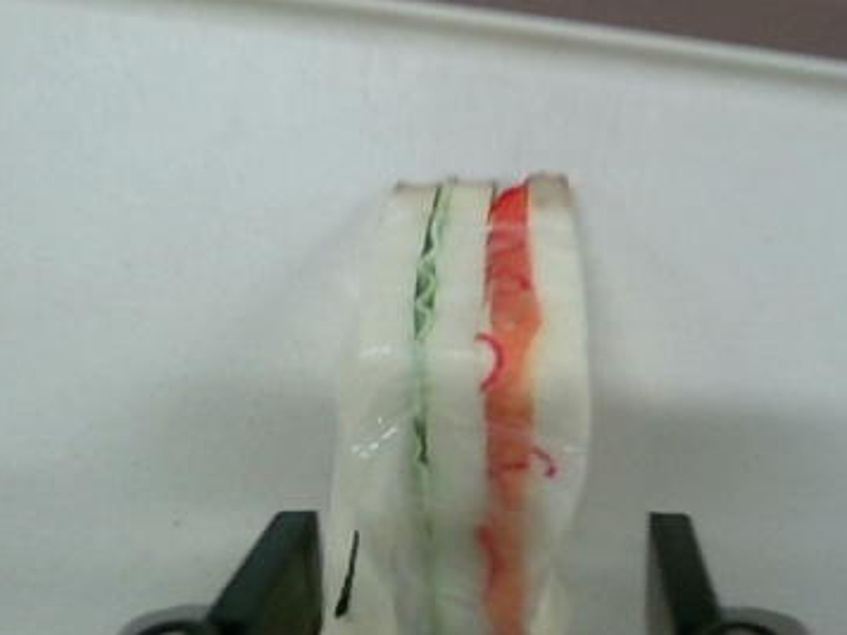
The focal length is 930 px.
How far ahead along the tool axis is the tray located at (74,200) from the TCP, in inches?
I'd say 3.0 inches.

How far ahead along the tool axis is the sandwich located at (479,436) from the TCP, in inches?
I'd say 0.7 inches.

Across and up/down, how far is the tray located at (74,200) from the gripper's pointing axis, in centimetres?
To line the gripper up with the tray located at (74,200) in its own frame, it should move 10.7 centimetres to the left and 5.5 centimetres up.

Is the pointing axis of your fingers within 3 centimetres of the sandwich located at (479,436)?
yes

